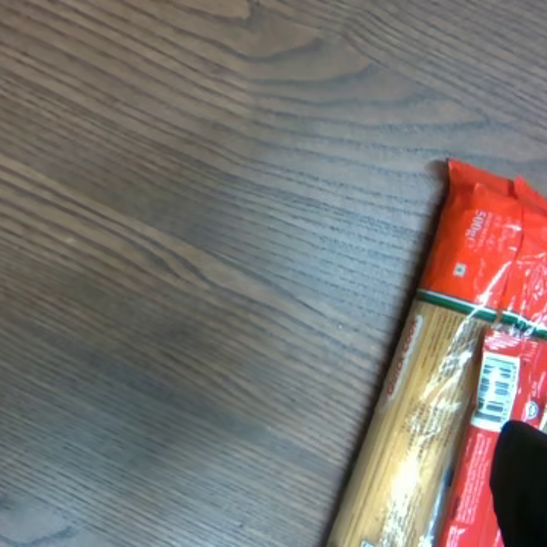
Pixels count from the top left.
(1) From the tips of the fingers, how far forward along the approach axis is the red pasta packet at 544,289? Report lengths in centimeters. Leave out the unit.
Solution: 11.9
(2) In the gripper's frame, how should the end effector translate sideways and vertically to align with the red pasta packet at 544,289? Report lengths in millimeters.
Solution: 141 right / 28 down
